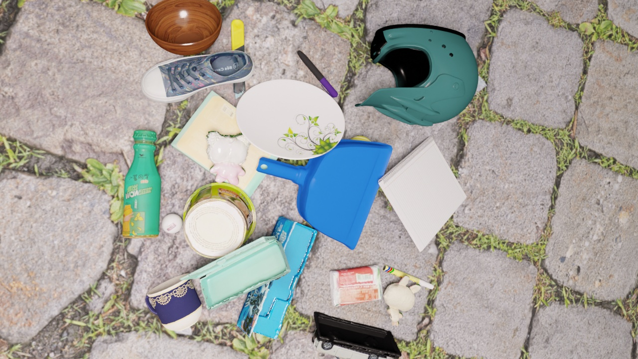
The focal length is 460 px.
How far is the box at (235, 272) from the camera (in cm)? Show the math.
Opposite edges: (201, 292), (284, 251)
Physical size ≈ 17.3 cm
Apparent size = √((284 - 201)² + (292 - 251)²) = 93 px
Depth = focal length × physical size / apparent size = 460 × 17.3 / 93 = 85.6 cm
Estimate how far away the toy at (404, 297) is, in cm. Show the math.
Opposite edges: (421, 287), (391, 323)
Physical size ≈ 10.6 cm
Apparent size = √((421 - 391)² + (323 - 287)²) = 47 px
Depth = focal length × physical size / apparent size = 460 × 10.6 / 47 = 103.7 cm
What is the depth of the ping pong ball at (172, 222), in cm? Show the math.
Opposite edges: (161, 223), (182, 223)
Physical size ≈ 4.3 cm
Apparent size = 182 - 161 = 21 px
Depth = focal length × physical size / apparent size = 460 × 4.3 / 21 = 94.2 cm
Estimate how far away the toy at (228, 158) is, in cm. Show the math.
Opposite edges: (235, 135), (235, 185)
Physical size ≈ 10.0 cm
Apparent size = 185 - 135 = 50 px
Depth = focal length × physical size / apparent size = 460 × 10.0 / 50 = 92.0 cm
